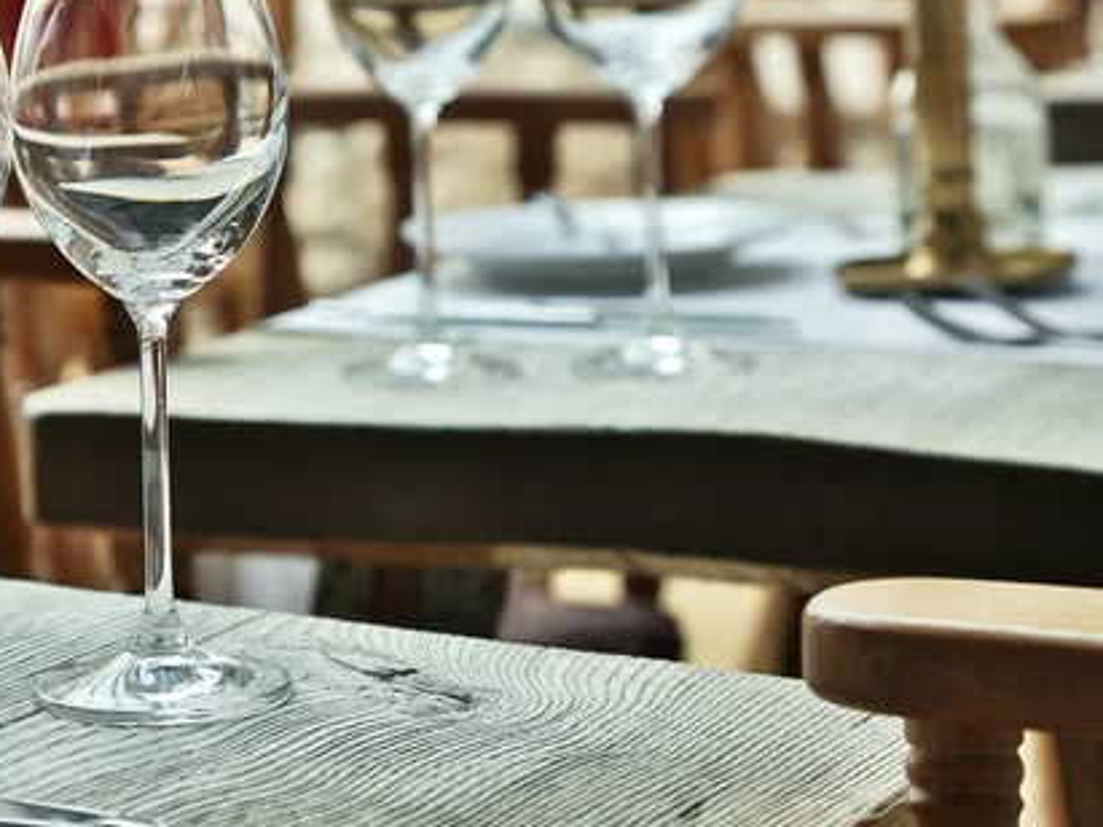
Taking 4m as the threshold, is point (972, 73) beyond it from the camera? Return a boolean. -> false
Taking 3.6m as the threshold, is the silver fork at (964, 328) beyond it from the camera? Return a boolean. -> false
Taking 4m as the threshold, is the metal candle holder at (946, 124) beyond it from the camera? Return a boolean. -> false
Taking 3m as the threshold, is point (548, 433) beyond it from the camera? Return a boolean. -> false
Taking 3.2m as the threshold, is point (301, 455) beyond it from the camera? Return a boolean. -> false
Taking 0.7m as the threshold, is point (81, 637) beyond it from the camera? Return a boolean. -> true
